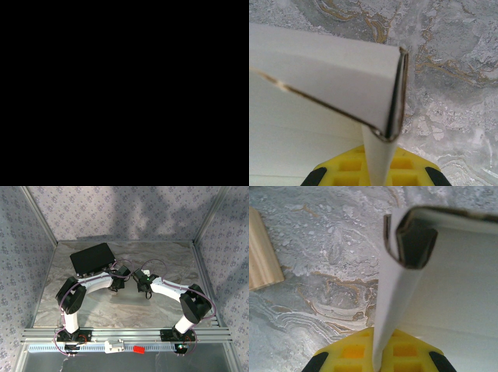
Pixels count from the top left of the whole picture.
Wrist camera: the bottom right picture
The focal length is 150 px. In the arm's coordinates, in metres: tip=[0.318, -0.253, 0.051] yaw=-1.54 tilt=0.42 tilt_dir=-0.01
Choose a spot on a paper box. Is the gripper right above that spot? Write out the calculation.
Paper box: pixel (443, 302)
Where the gripper would land: (376, 319)
Error right in the image ≈ 0.051 m
Error up in the image ≈ 0.016 m
Image right, in the arm's axes = (cos(yaw), sin(yaw)) = (cos(-1.54), sin(-1.54)) = (0.031, -1.000)
Image up, in the arm's axes = (-sin(yaw), cos(yaw)) = (1.000, 0.031)
Move = error right · image right + error up · image up = 0.051 · (0.031, -1.000) + 0.016 · (1.000, 0.031) = (0.018, -0.051) m
Goal = tip + move = (0.318, -0.253) + (0.018, -0.051) = (0.336, -0.304) m
Length of the move = √(0.018² + (-0.051)²) = 0.054 m
Lined up (within 0.02 m)? 0.054 ≥ 0.02, so no
